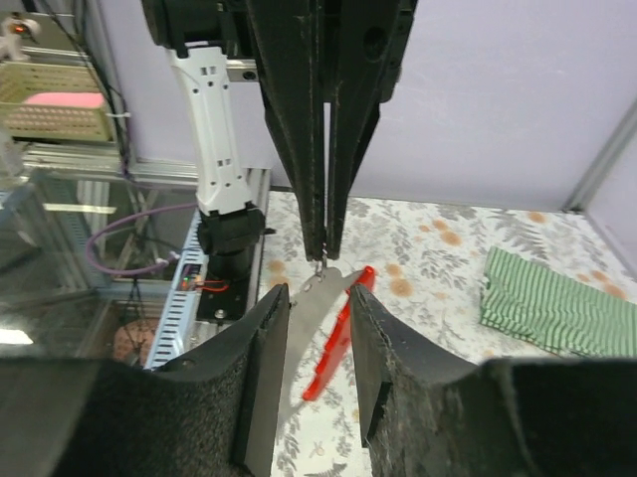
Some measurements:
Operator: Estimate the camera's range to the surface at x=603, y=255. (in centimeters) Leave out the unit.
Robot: 77.6
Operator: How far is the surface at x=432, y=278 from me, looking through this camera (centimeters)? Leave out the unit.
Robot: 67.4
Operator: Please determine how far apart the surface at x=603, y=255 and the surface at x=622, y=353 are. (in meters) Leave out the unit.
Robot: 0.270
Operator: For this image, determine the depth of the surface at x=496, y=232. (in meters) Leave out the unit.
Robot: 0.791
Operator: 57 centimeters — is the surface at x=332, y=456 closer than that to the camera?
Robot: yes
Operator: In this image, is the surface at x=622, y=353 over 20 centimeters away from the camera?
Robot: yes
